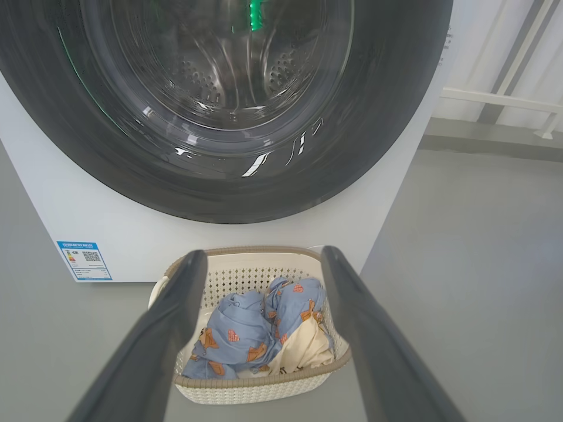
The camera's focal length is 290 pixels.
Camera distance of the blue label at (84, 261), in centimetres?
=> 50.0
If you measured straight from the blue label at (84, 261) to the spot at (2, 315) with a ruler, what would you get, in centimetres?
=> 17.7
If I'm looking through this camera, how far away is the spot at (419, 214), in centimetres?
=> 86.8
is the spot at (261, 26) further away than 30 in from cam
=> no
